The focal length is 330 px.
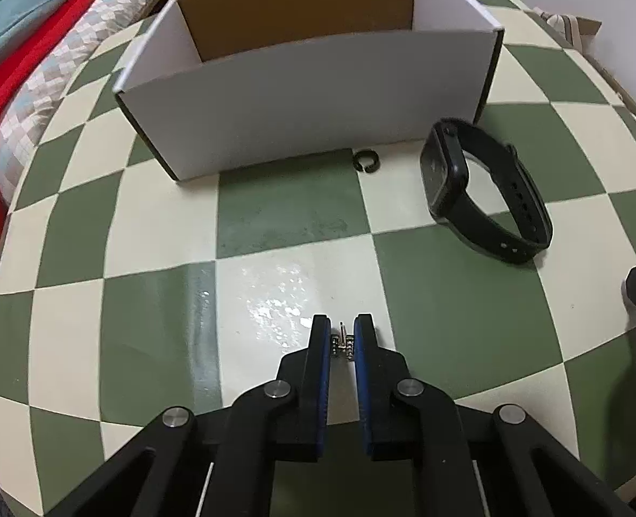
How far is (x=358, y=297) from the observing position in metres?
0.136

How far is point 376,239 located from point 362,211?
0.051 feet

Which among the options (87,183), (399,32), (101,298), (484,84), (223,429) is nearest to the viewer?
(223,429)

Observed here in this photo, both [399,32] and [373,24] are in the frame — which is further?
[373,24]

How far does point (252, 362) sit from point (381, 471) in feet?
0.225

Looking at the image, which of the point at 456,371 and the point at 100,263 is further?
the point at 100,263

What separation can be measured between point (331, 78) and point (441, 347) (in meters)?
0.120

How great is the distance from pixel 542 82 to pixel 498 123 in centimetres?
7.6

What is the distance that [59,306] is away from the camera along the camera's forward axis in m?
0.154

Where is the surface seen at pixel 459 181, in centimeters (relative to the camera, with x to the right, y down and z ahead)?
(5.5, -3.0, 11.9)

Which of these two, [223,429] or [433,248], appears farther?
[433,248]

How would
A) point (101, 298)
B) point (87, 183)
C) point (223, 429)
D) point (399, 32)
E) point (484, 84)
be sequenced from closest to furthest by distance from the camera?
point (223, 429), point (399, 32), point (484, 84), point (101, 298), point (87, 183)

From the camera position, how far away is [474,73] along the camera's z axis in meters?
0.121

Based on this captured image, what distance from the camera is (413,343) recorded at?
125 millimetres

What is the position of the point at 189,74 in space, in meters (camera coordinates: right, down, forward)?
(-0.054, -0.073, 0.111)

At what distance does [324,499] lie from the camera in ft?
0.344

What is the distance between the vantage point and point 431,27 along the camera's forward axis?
0.538ft

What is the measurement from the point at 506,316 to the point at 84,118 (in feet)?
1.145

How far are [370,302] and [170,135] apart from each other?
0.122m

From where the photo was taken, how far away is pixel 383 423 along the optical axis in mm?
69

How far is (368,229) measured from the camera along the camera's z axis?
0.147 meters

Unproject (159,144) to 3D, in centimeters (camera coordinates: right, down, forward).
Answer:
(-8.0, -5.5, 14.4)

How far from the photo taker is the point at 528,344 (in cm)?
11.7
